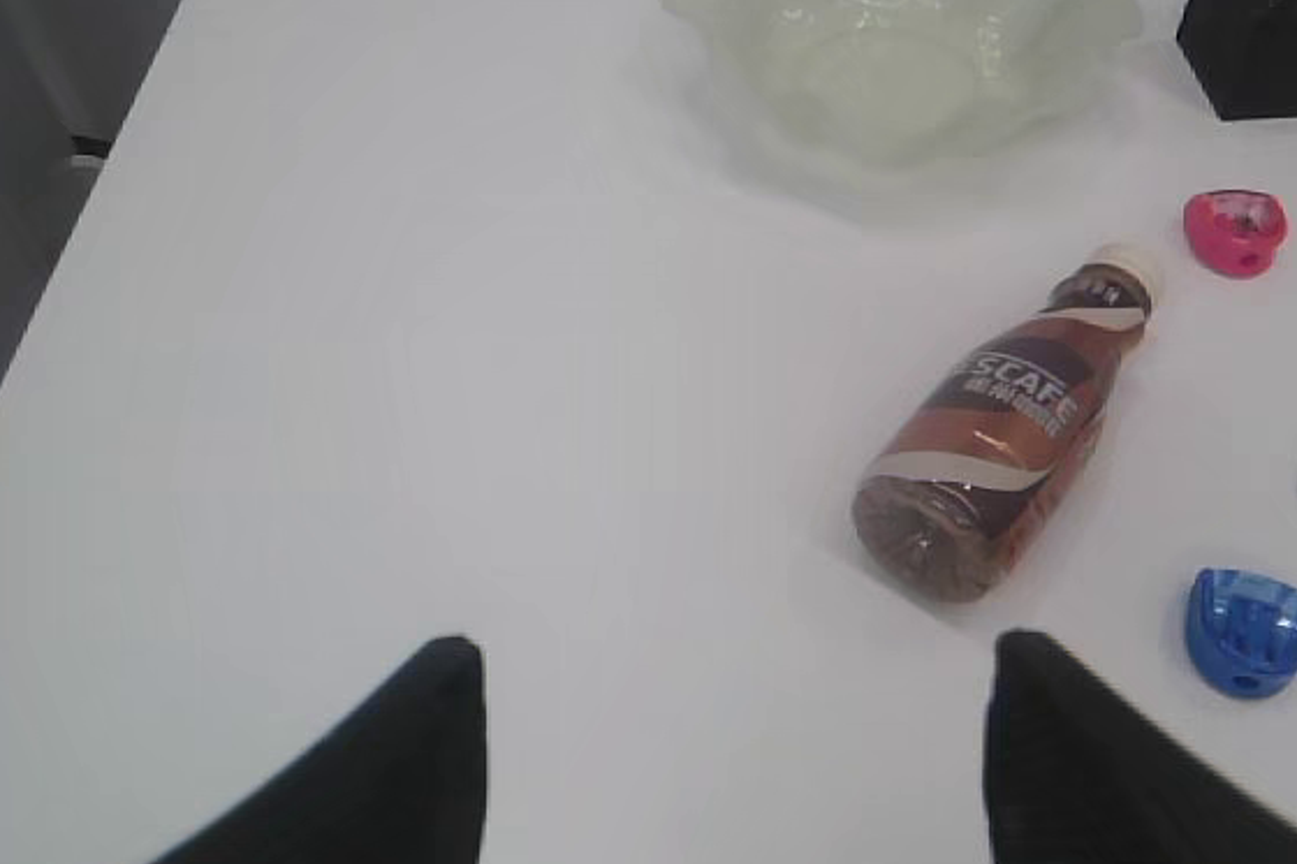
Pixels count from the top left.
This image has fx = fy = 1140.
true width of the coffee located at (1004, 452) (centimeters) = 5.4
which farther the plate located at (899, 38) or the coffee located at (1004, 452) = plate
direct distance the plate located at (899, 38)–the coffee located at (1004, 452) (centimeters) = 31.6
